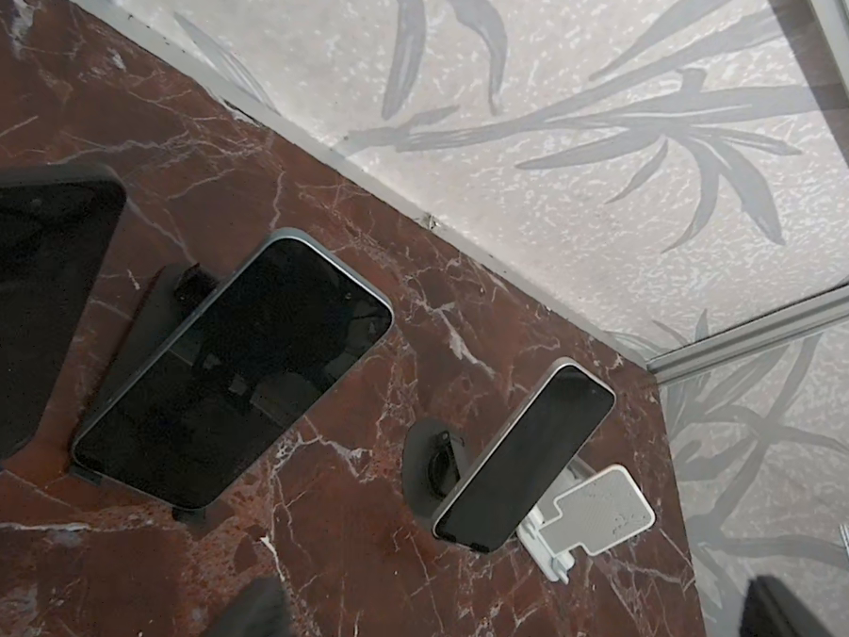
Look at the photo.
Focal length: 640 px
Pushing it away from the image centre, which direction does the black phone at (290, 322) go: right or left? Left
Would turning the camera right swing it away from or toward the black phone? Away from
